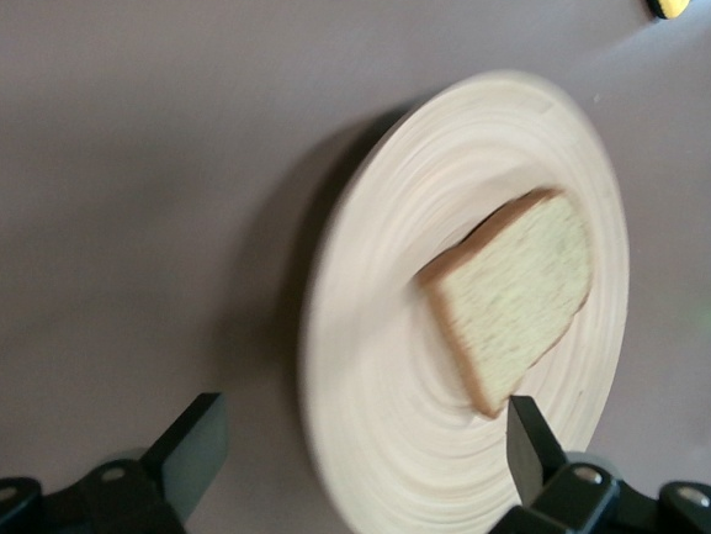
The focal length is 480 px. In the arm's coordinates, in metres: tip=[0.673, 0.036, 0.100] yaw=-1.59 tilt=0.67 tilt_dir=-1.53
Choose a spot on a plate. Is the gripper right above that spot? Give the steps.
Plate: pixel (408, 460)
Going straight down, the gripper lands at: (257, 361)
Gap right in the picture ≈ 0.083 m
Gap up in the picture ≈ -0.072 m
Picture right, in the arm's axes = (cos(yaw), sin(yaw)) = (cos(-1.59), sin(-1.59)) = (-0.019, -1.000)
Picture up, in the arm's axes = (-sin(yaw), cos(yaw)) = (1.000, -0.019)
Move = gap right × picture right + gap up × picture up = 0.083 × (-0.019, -1.000) + (-0.072) × (1.000, -0.019) = (-0.074, -0.082) m
Target = tip + move = (0.673, 0.036) + (-0.074, -0.082) = (0.599, -0.046) m
Length of the move = √((-0.074)² + (-0.082)²) = 0.110 m
Lined up (within 0.02 m)? 0.110 ≥ 0.02, so no
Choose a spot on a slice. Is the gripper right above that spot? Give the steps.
Slice: pixel (507, 292)
Going straight down, the gripper lands at: (257, 361)
Gap right in the picture ≈ 0.158 m
Gap up in the picture ≈ 0.021 m
Picture right, in the arm's axes = (cos(yaw), sin(yaw)) = (cos(-1.59), sin(-1.59)) = (-0.019, -1.000)
Picture up, in the arm's axes = (-sin(yaw), cos(yaw)) = (1.000, -0.019)
Move = gap right × picture right + gap up × picture up = 0.158 × (-0.019, -1.000) + 0.021 × (1.000, -0.019) = (0.018, -0.158) m
Target = tip + move = (0.673, 0.036) + (0.018, -0.158) = (0.691, -0.122) m
Length of the move = √(0.018² + (-0.158)²) = 0.159 m
Lined up (within 0.02 m)? 0.159 ≥ 0.02, so no
